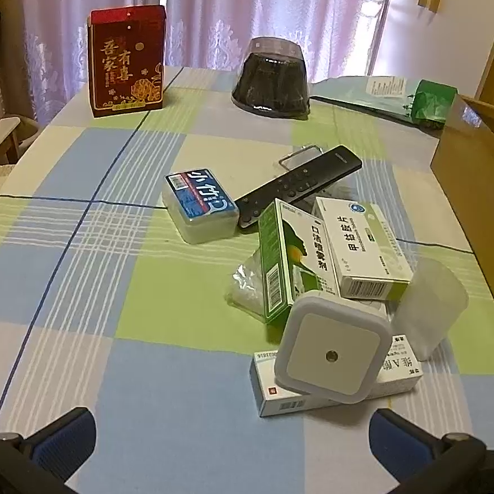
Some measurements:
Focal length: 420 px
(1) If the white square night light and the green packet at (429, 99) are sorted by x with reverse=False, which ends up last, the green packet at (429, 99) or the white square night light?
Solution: the green packet
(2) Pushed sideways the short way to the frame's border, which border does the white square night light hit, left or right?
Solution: right
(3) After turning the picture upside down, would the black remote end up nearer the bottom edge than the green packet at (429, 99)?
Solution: no
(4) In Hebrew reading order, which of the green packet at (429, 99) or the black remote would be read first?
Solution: the green packet
